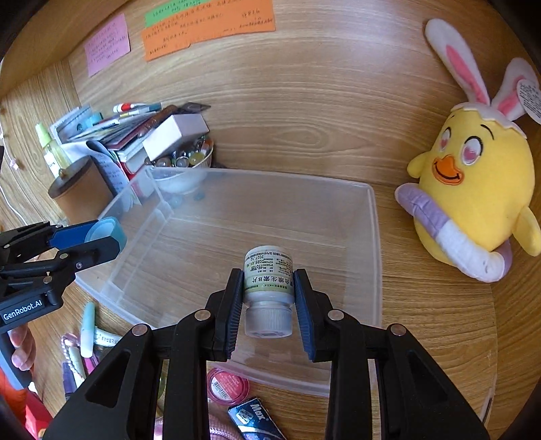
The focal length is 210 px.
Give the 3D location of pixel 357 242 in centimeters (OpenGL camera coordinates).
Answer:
(8.6, -1.7, -18.5)

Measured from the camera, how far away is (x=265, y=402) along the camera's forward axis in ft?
0.395

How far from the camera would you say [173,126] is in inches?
8.89

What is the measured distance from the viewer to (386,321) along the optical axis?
154mm

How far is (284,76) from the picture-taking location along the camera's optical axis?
21.1cm

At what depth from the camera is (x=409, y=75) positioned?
156 millimetres

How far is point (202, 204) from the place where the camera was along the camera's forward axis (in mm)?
247

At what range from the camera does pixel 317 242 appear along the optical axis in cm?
22.1

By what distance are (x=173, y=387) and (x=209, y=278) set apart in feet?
0.544

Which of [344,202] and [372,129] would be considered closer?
[344,202]

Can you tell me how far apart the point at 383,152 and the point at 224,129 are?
0.235 meters

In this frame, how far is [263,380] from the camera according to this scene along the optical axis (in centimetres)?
8.0

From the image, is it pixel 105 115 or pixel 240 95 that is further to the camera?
pixel 105 115

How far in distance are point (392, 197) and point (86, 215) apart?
44.2 centimetres

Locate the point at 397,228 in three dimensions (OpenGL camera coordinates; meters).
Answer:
(0.162, -0.004, -0.223)

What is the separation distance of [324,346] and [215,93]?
1.013 feet

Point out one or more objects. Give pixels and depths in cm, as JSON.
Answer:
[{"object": "pill bottle", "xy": [268, 291], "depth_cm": 10.0}]

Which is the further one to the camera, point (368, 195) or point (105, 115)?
point (105, 115)
